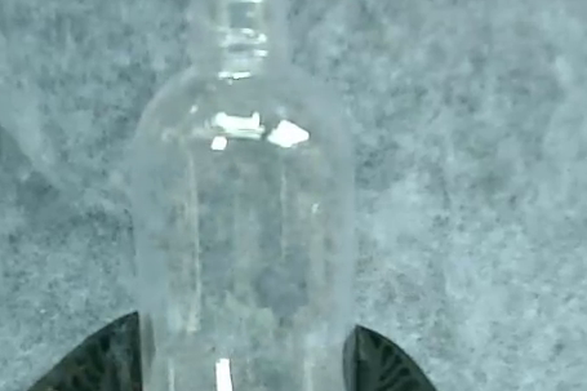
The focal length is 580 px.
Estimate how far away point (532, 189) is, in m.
0.131
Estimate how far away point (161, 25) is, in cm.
12.2
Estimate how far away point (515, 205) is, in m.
0.132
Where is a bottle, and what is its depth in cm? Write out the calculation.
Pixel: (243, 181)
Endpoints: (137, 257), (352, 254)
Size in pixels = sqrt((352 - 137)^2 + (257 - 254)^2) = 215 px
True size ≈ 4.7 cm
Depth = focal length * true size / size in pixels = 580 * 4.7 / 215 = 12.7 cm
